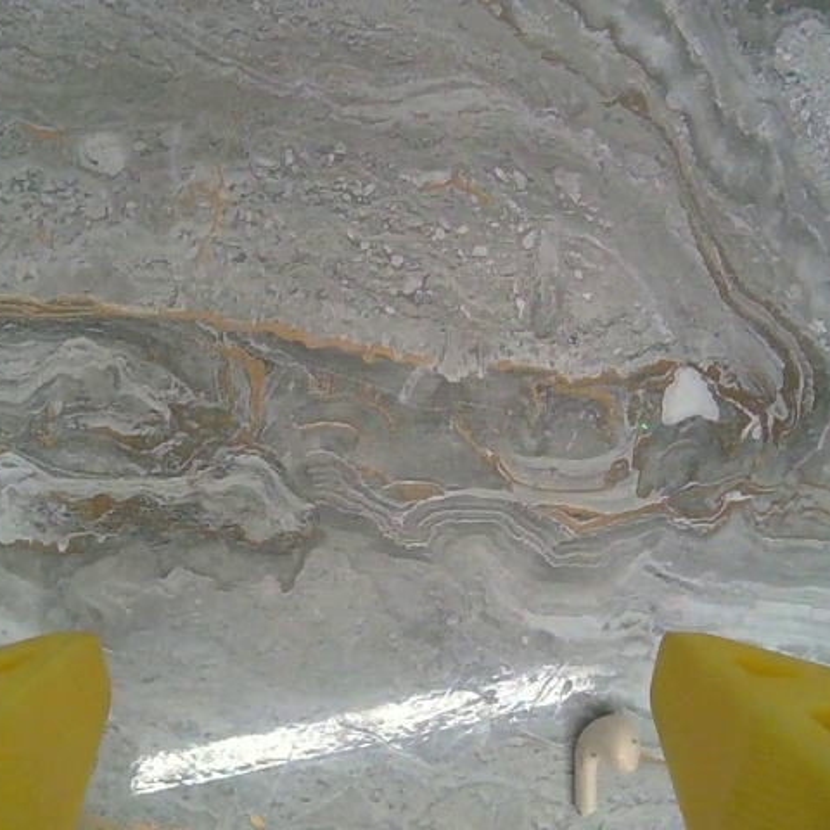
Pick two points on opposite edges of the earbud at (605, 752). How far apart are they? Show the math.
Physical span ≈ 2.6 cm
Opposite edges: (574, 786), (632, 725)
Span in pixels = √((632 − 574)² + (786 − 725)²) = 84 px
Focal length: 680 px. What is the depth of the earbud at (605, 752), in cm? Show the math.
Distance = focal length × physical span ÷ span in pixels = 680 × 2.6 ÷ 84 = 21.0 cm
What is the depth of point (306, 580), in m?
0.179
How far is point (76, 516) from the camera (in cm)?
16.3
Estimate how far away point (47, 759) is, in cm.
7.6
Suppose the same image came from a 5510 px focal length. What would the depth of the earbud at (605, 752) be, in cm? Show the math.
Distance = focal length × physical span ÷ span in pixels = 5510 × 2.6 ÷ 84 = 170.5 cm
